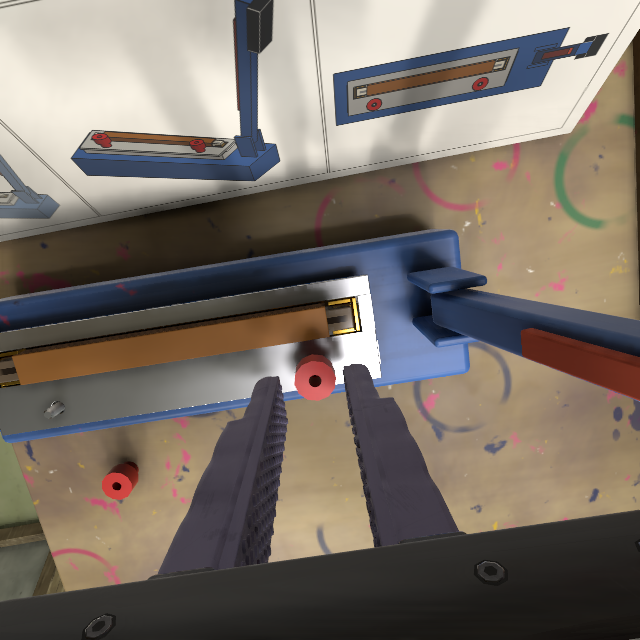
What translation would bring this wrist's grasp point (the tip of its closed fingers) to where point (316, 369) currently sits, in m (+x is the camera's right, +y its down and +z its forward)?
(0.001, -0.009, 0.019)

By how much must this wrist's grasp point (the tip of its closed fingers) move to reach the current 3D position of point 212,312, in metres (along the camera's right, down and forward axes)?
(-0.057, -0.039, 0.035)

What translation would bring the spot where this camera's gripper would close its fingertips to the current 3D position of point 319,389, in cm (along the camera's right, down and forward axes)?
(0.2, 0.1, 2.2)

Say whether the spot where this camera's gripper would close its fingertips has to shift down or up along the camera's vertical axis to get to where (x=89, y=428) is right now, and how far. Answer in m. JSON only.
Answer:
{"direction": "down", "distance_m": 0.033}

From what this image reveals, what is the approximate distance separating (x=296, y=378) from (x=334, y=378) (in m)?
0.020

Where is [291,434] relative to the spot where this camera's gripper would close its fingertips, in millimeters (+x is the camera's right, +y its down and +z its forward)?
(-19, 52, 124)

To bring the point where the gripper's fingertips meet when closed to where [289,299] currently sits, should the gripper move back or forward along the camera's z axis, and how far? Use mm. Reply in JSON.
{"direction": "forward", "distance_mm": 34}

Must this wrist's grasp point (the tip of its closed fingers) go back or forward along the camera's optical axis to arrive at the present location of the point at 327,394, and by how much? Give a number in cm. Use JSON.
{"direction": "forward", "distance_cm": 2.2}

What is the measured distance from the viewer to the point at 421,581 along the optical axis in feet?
0.210

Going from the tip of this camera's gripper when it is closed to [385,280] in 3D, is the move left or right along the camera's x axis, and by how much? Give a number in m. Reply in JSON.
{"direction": "right", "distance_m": 0.041}

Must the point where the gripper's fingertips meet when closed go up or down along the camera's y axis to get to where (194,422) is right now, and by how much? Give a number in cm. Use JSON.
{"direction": "down", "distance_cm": 4.2}

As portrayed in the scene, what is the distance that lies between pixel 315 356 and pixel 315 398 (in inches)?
0.87

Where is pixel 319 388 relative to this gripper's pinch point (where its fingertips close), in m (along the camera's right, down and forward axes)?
(0.002, 0.001, 0.021)

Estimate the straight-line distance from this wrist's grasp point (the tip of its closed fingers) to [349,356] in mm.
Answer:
47

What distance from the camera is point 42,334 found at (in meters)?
0.241

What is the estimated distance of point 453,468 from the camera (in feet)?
1.106

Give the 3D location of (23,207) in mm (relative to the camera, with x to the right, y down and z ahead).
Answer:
(-180, -68, 263)

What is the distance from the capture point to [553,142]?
288 mm

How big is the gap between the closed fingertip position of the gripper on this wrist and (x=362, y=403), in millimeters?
53
